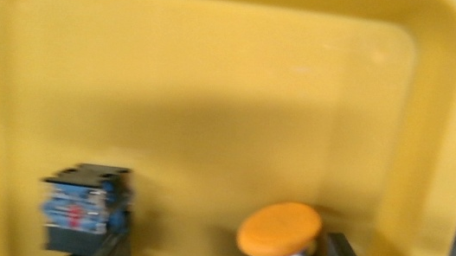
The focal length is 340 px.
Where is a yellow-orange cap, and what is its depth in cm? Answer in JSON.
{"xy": [280, 229], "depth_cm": 15.2}
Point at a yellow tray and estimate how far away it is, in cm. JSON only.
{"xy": [253, 68], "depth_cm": 16.3}
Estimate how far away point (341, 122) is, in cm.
16.1
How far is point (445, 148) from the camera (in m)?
0.132
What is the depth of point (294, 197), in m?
0.173
